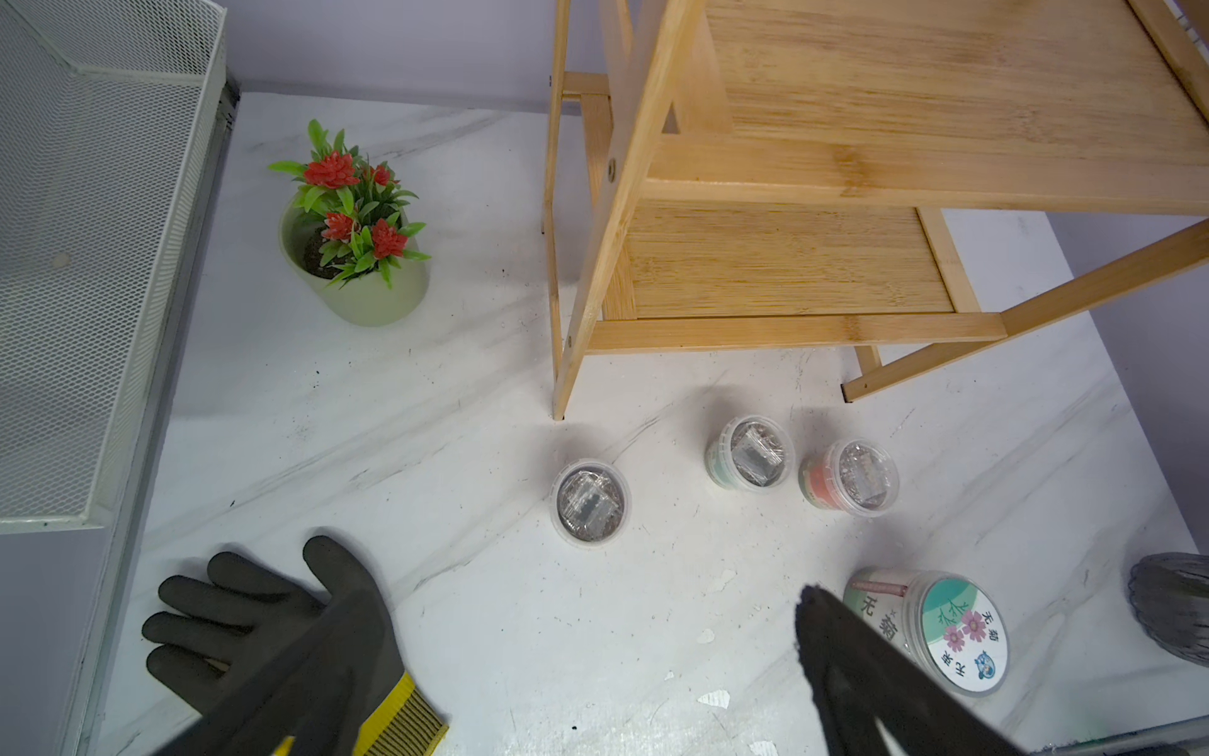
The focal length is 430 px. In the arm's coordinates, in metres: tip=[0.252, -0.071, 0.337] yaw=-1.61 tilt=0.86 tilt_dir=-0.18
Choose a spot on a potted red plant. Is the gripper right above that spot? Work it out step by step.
Potted red plant: pixel (350, 250)
Spot straight below the gripper: (539, 568)
Error right in the picture ≈ -0.162 m
Error up in the picture ≈ 0.222 m
Picture right, in the arm's axes = (cos(yaw), sin(yaw)) = (cos(-1.61), sin(-1.61)) = (-0.039, -0.999)
Picture up, in the arm's axes = (-sin(yaw), cos(yaw)) = (0.999, -0.039)
Move = error right × picture right + error up × picture up = -0.162 × (-0.039, -0.999) + 0.222 × (0.999, -0.039) = (0.228, 0.153) m
Target = tip + move = (0.252, -0.071) + (0.228, 0.153) = (0.480, 0.082) m
Length of the move = √(0.228² + 0.153²) = 0.275 m
Lined up (within 0.02 m)? 0.275 ≥ 0.02, so no
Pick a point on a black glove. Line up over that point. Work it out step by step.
Black glove: pixel (245, 615)
Spot straight below the gripper: (539, 568)
Error right in the picture ≈ -0.226 m
Error up in the picture ≈ -0.029 m
Picture right, in the arm's axes = (cos(yaw), sin(yaw)) = (cos(-1.61), sin(-1.61)) = (-0.039, -0.999)
Picture up, in the arm's axes = (-sin(yaw), cos(yaw)) = (0.999, -0.039)
Move = error right × picture right + error up × picture up = -0.226 × (-0.039, -0.999) + (-0.029) × (0.999, -0.039) = (-0.020, 0.227) m
Target = tip + move = (0.252, -0.071) + (-0.020, 0.227) = (0.232, 0.156) m
Length of the move = √((-0.020)² + 0.227²) = 0.228 m
Lined up to begin with (within 0.02 m)? 0.228 ≥ 0.02, so no
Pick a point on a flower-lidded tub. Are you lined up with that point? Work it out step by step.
Flower-lidded tub: pixel (929, 612)
Spot straight below the gripper: (539, 568)
Error right in the picture ≈ 0.314 m
Error up in the picture ≈ -0.033 m
Picture right, in the arm's axes = (cos(yaw), sin(yaw)) = (cos(-1.61), sin(-1.61)) = (-0.039, -0.999)
Picture up, in the arm's axes = (-sin(yaw), cos(yaw)) = (0.999, -0.039)
Move = error right × picture right + error up × picture up = 0.314 × (-0.039, -0.999) + (-0.033) × (0.999, -0.039) = (-0.045, -0.312) m
Target = tip + move = (0.252, -0.071) + (-0.045, -0.312) = (0.207, -0.383) m
Length of the move = √((-0.045)² + (-0.312)²) = 0.315 m
Lined up (within 0.02 m)? 0.315 ≥ 0.02, so no
